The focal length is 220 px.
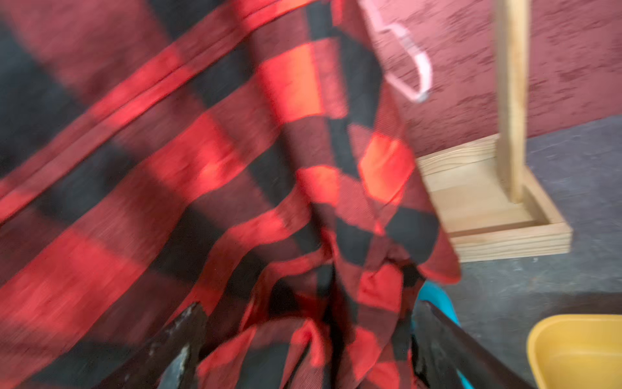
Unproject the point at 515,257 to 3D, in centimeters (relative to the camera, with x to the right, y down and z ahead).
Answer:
(33.5, 10.1, 34.9)

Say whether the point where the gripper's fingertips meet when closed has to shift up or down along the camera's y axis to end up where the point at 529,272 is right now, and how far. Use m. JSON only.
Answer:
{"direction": "down", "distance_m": 0.066}

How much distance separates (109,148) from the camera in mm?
103

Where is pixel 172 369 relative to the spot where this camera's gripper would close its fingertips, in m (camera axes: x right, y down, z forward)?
(-0.050, 0.011, -0.015)

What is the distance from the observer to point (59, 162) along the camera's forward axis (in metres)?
0.09

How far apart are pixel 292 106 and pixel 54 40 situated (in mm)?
106

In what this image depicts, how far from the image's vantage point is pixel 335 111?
0.14 m

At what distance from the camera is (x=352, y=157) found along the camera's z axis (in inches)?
5.83

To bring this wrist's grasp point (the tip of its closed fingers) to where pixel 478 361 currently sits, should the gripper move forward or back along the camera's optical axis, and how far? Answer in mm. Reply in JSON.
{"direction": "back", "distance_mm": 35}

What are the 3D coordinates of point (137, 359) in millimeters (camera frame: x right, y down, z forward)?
(-50, 46, 64)

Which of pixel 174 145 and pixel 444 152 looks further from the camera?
pixel 444 152

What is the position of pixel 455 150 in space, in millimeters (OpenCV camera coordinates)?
(336, -84, 491)

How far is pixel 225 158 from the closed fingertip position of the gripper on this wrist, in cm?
9.7

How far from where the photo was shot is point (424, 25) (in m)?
0.39

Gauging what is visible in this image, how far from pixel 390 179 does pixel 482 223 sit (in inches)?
14.93

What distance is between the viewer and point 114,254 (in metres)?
0.11

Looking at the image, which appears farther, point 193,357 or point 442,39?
point 442,39

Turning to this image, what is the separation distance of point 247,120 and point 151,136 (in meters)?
0.05

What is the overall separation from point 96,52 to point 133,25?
18 millimetres

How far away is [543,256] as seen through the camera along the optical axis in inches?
13.11

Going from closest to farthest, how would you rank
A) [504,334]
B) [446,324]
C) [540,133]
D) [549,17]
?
1. [446,324]
2. [504,334]
3. [549,17]
4. [540,133]

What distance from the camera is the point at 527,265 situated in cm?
33.6

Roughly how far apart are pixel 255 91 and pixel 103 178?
0.09 m

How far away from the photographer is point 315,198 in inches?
7.31

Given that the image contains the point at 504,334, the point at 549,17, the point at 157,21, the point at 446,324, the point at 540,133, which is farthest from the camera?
the point at 540,133

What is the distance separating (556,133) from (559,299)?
0.33 metres

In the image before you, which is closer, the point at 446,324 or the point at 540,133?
the point at 446,324
